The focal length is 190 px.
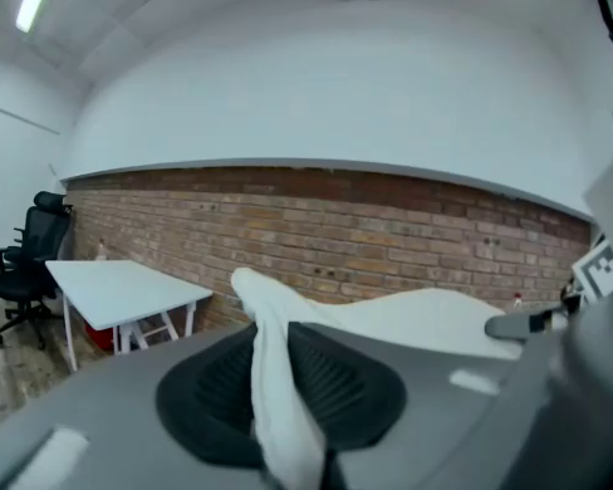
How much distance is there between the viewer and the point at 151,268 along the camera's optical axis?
98.3 cm

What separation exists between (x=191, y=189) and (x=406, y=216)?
3.766 feet

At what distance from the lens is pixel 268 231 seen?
2.903ft

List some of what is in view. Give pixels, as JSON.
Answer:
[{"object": "cushion", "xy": [351, 381]}]

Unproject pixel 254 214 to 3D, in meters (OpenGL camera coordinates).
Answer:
(-0.255, 0.152, -0.896)

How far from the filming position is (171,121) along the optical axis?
2.793 feet

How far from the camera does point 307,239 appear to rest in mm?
859

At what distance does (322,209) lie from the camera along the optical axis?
2.801 feet

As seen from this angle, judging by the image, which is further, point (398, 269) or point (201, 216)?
point (201, 216)

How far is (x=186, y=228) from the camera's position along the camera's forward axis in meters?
0.952

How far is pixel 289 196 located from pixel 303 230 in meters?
0.176

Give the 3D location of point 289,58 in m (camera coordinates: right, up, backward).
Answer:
(-0.044, 0.998, -0.747)

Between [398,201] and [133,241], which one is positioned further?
[133,241]

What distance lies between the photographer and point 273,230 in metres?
0.882

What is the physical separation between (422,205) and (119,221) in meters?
2.011

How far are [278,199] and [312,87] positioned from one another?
56.7 cm

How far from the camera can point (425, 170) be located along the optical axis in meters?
0.673

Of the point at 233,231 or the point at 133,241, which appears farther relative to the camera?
the point at 133,241
